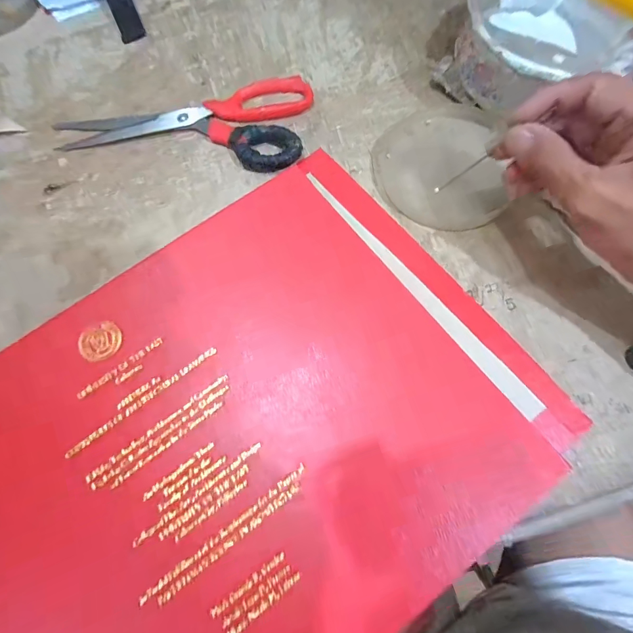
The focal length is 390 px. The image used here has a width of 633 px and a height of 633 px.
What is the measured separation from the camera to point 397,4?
39.6 centimetres

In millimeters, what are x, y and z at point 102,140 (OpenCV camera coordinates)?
(-199, -164, 360)

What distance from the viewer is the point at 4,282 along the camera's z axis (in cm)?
31.8

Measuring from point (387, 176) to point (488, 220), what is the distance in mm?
93

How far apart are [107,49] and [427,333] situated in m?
0.425

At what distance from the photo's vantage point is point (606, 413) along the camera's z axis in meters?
0.271

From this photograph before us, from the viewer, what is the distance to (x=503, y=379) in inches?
10.79

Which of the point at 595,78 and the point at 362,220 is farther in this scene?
the point at 362,220

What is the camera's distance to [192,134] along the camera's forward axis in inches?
14.10

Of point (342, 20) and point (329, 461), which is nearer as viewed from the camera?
point (329, 461)

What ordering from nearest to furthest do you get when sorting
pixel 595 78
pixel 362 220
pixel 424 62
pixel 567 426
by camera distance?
pixel 595 78 → pixel 567 426 → pixel 362 220 → pixel 424 62

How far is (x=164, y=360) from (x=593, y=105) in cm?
31.6

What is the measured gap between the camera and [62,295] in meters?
0.310

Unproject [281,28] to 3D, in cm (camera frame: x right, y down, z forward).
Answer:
(-3.6, -29.1, 39.2)

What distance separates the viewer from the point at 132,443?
26.6 centimetres

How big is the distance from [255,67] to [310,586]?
435 mm

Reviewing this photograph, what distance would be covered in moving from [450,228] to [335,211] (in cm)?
9.6

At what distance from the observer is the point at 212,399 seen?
27.4 centimetres

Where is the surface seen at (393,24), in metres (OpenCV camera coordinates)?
(0.077, -0.293, 0.389)

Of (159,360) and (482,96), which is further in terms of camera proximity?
(482,96)

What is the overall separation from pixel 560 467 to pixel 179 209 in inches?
13.82

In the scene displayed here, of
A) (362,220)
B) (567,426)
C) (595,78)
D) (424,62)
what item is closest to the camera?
(595,78)

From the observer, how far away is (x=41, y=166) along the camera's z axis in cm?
35.2
